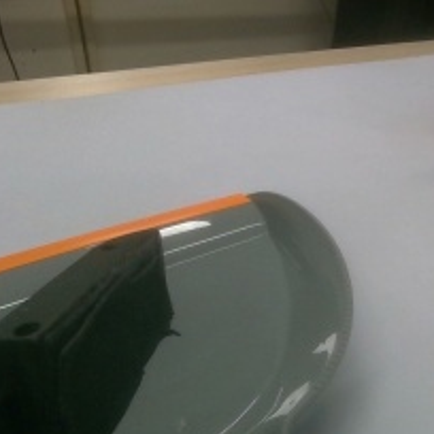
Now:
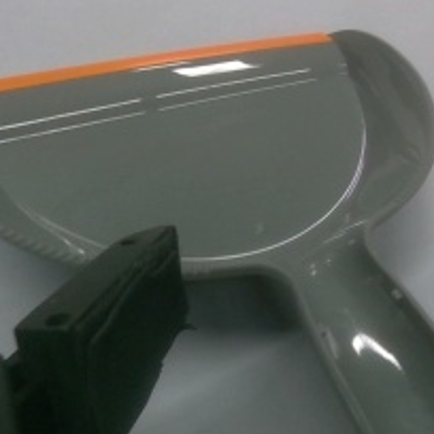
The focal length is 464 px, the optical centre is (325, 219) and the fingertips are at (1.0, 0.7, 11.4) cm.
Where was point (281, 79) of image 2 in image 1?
[213, 244]
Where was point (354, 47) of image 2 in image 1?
[270, 208]
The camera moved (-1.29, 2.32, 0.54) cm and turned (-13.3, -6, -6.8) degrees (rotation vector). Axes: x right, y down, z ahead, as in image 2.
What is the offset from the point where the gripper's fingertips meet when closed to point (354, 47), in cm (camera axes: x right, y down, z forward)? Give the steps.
Match in image 1: (270, 208)
Lens distortion: small
Without the rotation = (270, 208) rotated by (13.3, 6, 6.8) degrees = (326, 94)
Shift in y = 94 - 47 = 47 px
Pixels from centre = 94 - 219 = -125 px
Depth = (focal length * move down - pixels from centre * move ahead) / shift = (464 * 2.32 - (-125) * 0.54) / 47 = (1076.48 - (-67.5)) / 47 = 1143.98 / 47 = 24.3 cm
Right of the camera = (x - centre x) * depth / focal length = (354 - 325) * 24.3 / 464 = 1.5 cm
Down from the camera = (y - centre y) * depth / focal length = (47 - 219) * 24.3 / 464 = -9.0 cm
Offset = (right, down, depth) - fingertips = (1.5, -9.0, 24.3) - (1.0, 0.7, 11.4) = (0.5, -9.7, 12.9) cm
Between the fingers? no
